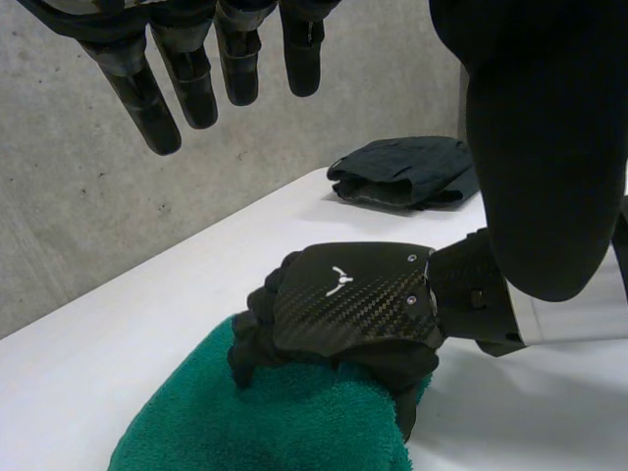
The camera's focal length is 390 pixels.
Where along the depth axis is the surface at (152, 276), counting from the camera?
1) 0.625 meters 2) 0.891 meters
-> 1)
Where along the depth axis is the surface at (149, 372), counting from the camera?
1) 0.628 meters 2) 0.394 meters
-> 2)
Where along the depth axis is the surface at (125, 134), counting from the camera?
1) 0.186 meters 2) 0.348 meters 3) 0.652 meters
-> 3)
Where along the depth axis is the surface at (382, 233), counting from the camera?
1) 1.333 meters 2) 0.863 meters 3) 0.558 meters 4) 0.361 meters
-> 3)
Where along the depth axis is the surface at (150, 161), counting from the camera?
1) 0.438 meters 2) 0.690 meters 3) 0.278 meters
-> 2)
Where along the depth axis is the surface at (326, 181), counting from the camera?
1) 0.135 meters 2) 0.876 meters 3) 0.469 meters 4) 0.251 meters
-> 2)
